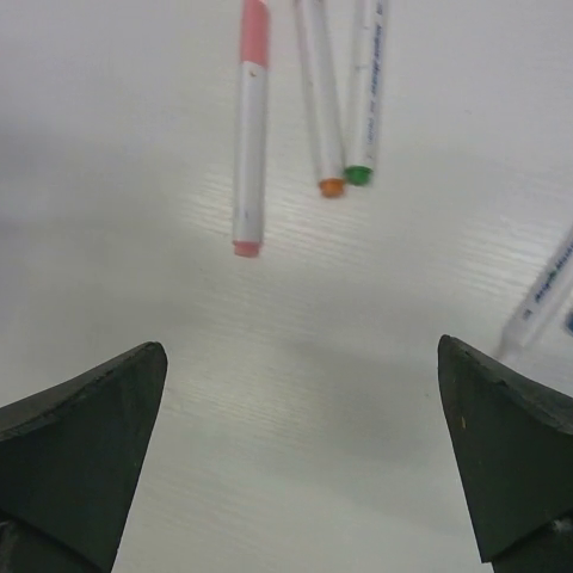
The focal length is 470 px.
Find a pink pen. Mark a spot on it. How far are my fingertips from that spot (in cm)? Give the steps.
Where the fingertips would meet: at (299, 351), depth: about 14.9 cm
Pink pen: at (250, 131), depth: about 22.9 cm
Forward = object depth - fingertip depth = 22.9 - 14.9 = 8.0 cm
Right of the fingertips: about -2.7 cm
Down from the fingertips: about -9.6 cm
Distance = sqrt(forward^2 + right^2 + down^2) = sqrt(8.0^2 + (-2.7)^2 + (-9.6)^2) = 12.8 cm
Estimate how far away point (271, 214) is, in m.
0.231
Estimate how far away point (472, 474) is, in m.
0.117
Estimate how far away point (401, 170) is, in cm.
22.0
